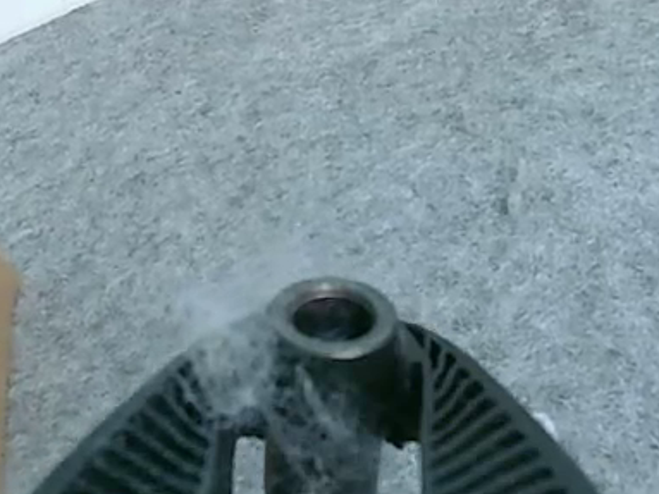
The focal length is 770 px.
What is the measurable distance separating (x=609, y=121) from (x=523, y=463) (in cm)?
21.5

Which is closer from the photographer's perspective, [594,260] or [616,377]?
[616,377]

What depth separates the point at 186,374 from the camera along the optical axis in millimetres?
109

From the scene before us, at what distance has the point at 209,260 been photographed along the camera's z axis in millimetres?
284

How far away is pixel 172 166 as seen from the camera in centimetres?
32.3

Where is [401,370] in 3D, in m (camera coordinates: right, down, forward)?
(0.010, 0.018, 0.113)

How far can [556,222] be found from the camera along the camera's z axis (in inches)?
10.09

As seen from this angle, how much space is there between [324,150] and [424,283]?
80 millimetres

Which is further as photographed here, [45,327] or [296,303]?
[45,327]

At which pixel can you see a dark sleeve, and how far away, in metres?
[322, 434], 0.109 metres

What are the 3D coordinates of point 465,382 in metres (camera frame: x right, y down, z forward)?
(0.019, 0.019, 0.109)

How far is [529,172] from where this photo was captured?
273 mm

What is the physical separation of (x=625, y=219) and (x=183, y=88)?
0.206 metres

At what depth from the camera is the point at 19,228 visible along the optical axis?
32.1 centimetres

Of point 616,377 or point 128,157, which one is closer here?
point 616,377

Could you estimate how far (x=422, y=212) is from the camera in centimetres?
27.4

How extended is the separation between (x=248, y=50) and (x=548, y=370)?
21.5 cm

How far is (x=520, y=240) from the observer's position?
255 millimetres
